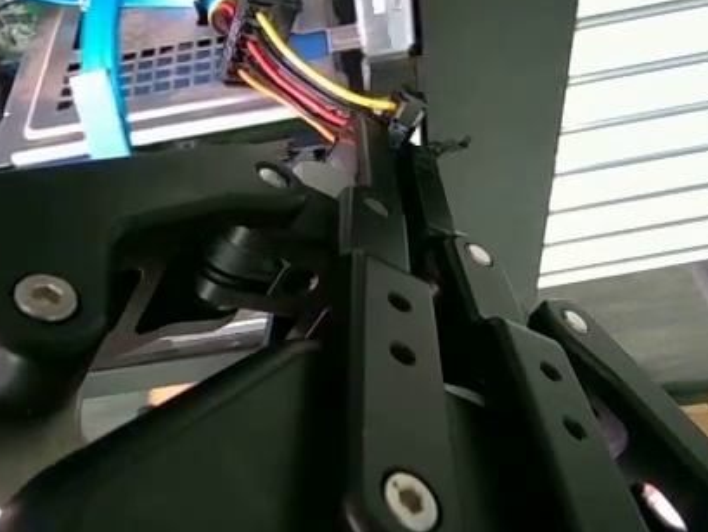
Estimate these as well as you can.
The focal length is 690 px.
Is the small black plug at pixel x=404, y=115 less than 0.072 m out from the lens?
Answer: No
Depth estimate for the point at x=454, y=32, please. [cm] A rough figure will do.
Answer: About 15 cm.
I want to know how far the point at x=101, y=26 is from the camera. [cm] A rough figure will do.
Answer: About 14 cm.
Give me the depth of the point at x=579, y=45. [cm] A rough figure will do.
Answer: I'd say 38 cm.
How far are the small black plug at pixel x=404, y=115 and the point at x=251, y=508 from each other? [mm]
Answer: Looks like 107 mm.
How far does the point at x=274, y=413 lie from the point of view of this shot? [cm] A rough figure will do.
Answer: Approximately 8 cm.
